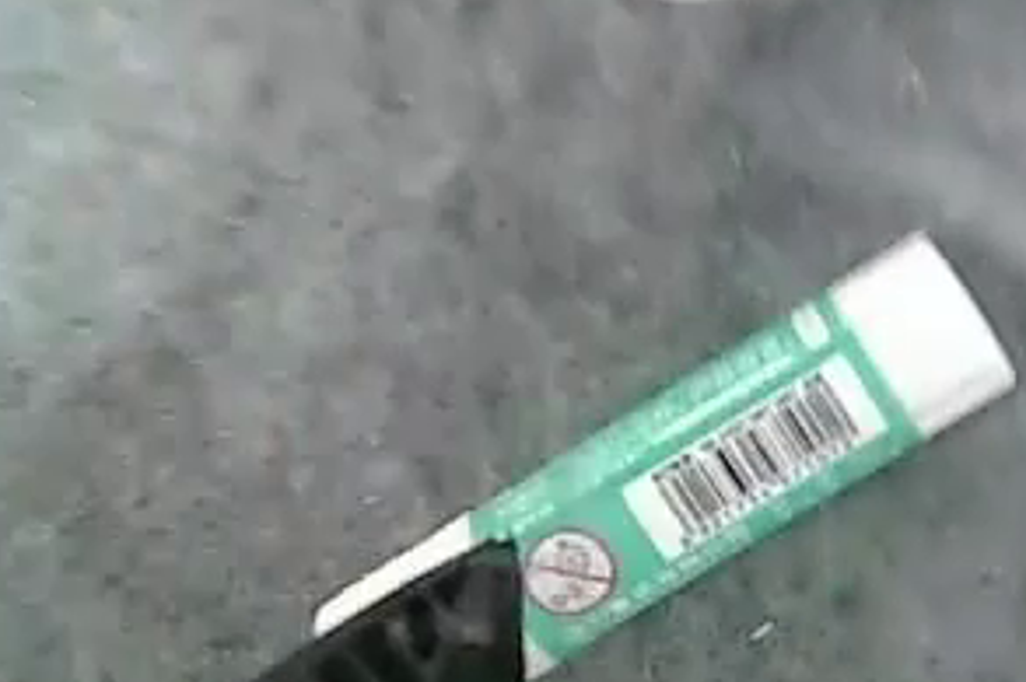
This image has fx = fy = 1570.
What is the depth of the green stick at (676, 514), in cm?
17.0
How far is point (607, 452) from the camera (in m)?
0.175
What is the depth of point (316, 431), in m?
0.198
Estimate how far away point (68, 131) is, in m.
0.206
